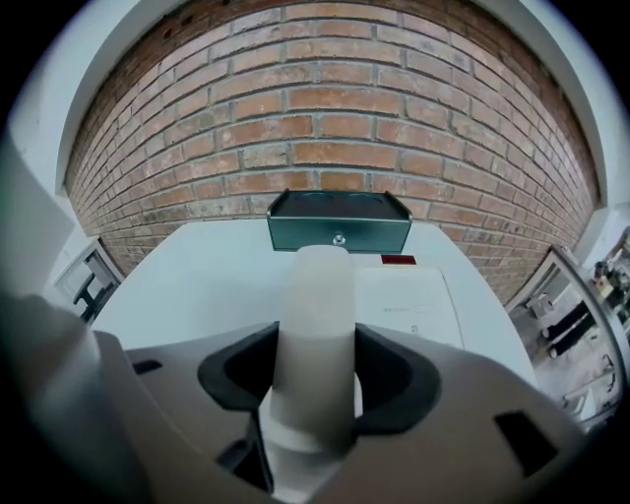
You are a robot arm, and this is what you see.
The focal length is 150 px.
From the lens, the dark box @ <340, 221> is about 23 centimeters away.
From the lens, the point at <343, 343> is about 9 centimeters away.
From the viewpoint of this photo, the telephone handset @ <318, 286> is 11 centimeters away.
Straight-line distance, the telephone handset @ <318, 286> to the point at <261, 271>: 16 centimeters.
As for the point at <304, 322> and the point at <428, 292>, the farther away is the point at <428, 292>.
